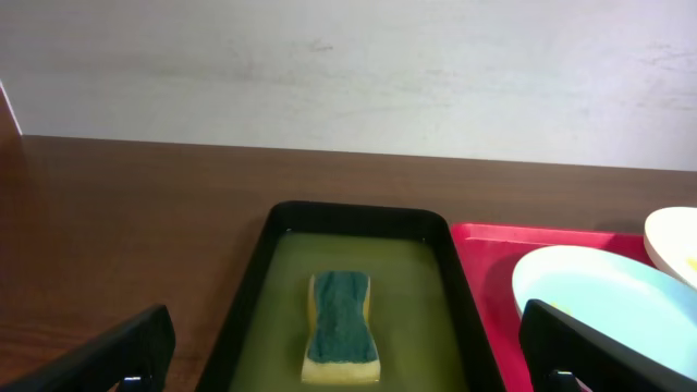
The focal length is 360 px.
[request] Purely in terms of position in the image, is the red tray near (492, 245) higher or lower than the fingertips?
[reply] higher
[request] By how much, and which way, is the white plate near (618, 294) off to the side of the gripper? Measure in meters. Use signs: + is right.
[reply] +0.267
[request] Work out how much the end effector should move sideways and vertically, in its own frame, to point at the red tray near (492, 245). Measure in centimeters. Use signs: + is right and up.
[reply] +16.6, -15.8
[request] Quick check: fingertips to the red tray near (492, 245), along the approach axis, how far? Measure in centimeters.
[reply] 27.1
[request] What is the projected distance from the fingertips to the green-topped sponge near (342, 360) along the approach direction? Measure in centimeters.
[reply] 9.5
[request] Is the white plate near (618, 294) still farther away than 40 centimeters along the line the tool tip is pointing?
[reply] no
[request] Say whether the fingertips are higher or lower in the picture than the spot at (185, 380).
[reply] higher
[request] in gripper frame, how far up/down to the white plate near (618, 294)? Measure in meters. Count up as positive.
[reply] -0.167
